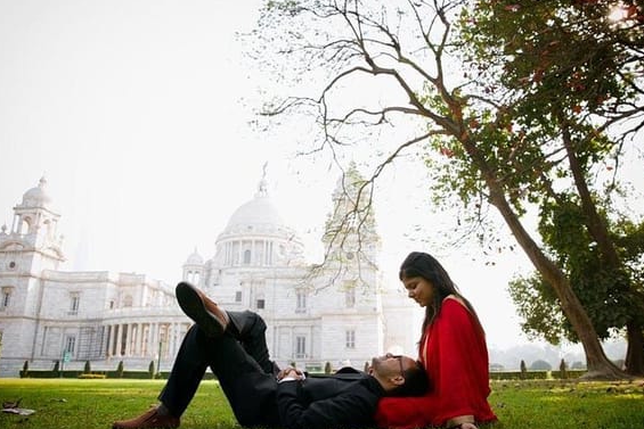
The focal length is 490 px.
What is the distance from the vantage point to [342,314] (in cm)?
4876

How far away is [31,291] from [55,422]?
61498mm

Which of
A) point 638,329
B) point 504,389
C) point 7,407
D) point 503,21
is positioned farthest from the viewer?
point 638,329

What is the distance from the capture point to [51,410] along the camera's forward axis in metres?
6.22

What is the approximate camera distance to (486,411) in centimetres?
431

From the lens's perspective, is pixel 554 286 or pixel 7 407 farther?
pixel 554 286

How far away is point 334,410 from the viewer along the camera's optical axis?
3.91 meters

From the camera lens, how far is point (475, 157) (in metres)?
12.4

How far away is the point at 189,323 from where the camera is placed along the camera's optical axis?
51825 millimetres

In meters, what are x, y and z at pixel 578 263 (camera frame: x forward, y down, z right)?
(17.53, 1.80, 9.38)

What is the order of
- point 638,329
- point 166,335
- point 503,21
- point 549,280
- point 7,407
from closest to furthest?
point 7,407 → point 503,21 → point 549,280 → point 638,329 → point 166,335

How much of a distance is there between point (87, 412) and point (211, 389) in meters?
7.72

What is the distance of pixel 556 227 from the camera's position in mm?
16705

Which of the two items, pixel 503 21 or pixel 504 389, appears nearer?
pixel 503 21

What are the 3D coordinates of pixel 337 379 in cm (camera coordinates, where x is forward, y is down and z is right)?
(419, 143, 14)

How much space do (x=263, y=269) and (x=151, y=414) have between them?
52.4 metres

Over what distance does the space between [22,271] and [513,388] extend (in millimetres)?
60310

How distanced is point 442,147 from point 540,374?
21569 millimetres

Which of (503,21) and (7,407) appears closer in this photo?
(7,407)

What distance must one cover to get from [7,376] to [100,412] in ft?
172

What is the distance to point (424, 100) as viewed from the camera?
16.8 meters

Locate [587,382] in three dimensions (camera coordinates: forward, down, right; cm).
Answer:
(1295, 457, 720)

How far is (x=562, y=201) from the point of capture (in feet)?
55.0
